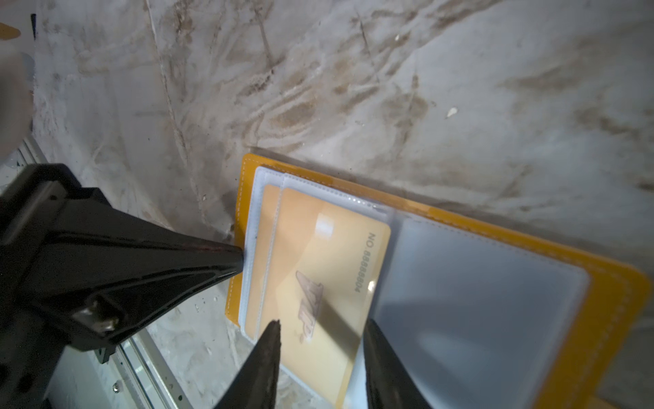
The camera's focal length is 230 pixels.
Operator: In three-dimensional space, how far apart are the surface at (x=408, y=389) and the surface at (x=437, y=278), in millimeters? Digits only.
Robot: 38
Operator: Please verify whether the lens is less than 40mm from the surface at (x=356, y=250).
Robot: No
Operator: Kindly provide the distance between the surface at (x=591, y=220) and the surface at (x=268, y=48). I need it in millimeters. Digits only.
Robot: 149
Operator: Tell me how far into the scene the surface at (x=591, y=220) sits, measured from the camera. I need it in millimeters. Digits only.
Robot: 70
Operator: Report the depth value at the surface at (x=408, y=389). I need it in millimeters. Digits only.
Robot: 61
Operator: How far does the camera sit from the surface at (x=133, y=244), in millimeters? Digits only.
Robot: 110
